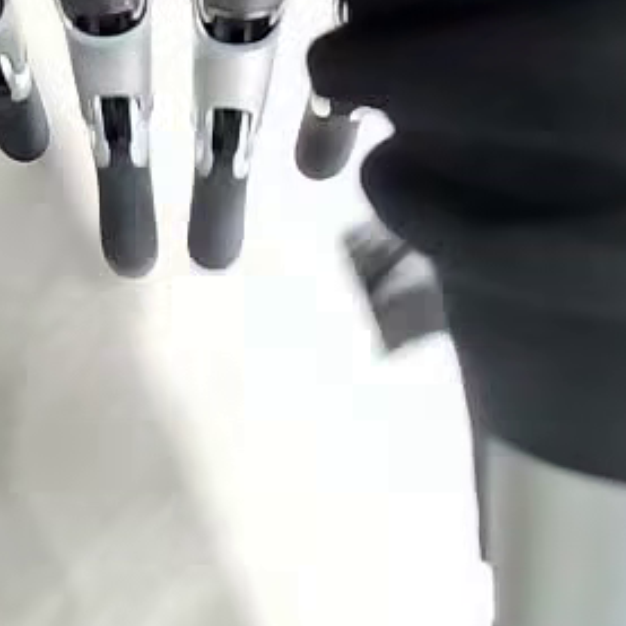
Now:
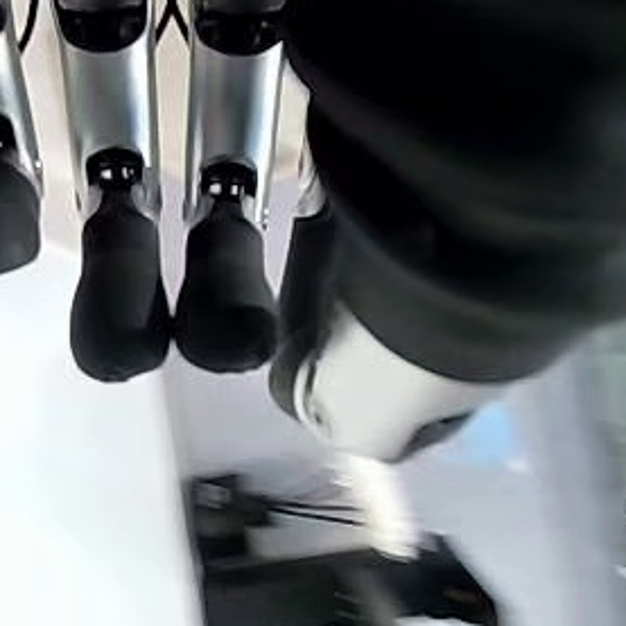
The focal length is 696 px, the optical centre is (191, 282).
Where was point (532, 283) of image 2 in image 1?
on the gripper
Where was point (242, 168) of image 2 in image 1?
moved
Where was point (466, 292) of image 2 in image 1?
on the gripper
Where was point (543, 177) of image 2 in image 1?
on the gripper
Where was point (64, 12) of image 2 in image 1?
on the gripper
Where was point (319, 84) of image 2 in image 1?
on the gripper
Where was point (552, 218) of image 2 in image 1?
on the gripper
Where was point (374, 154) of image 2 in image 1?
on the gripper
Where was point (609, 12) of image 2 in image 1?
on the gripper
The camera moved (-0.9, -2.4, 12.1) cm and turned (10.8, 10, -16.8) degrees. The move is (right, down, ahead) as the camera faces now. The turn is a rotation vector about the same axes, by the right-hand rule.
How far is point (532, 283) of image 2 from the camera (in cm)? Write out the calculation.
Same point in image 1: it moves with the camera, so can't triangulate
Depth by eye ~ 6.9 cm
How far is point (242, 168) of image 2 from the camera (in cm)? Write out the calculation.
Same point in image 1: it moved, so can't triangulate
Depth by eye ~ 13.9 cm
